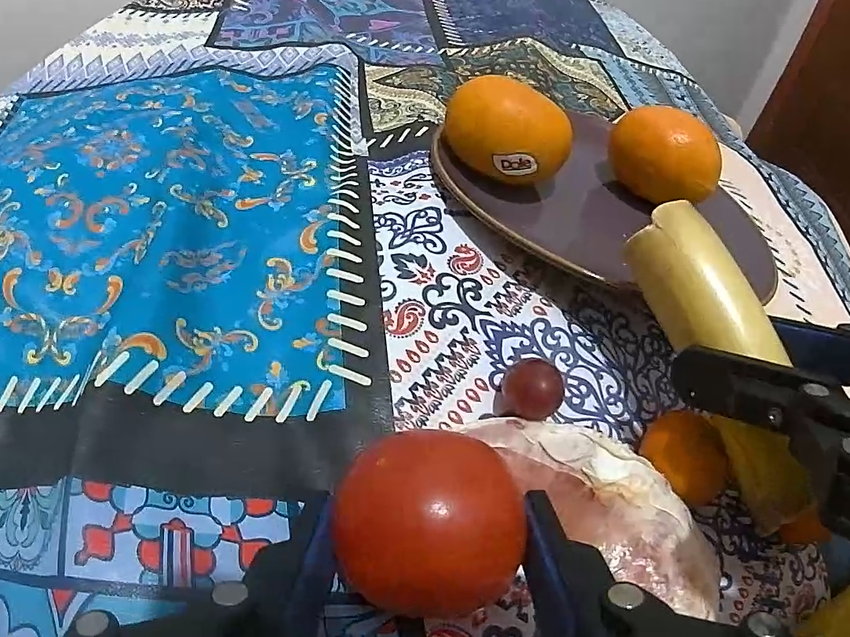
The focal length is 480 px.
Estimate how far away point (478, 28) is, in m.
0.38
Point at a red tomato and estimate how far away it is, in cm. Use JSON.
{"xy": [430, 522], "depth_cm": 9.3}
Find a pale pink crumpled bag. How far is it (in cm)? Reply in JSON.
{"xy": [626, 503], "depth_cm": 12.8}
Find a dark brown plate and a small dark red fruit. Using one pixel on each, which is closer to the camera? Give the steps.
Dark brown plate: at (556, 220), depth ≈ 21.6 cm
Small dark red fruit: at (534, 385), depth ≈ 14.4 cm
Compare the depths: 14.4 < 21.6
Closer: small dark red fruit
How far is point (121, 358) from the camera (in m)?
0.12
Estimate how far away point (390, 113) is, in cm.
26.5
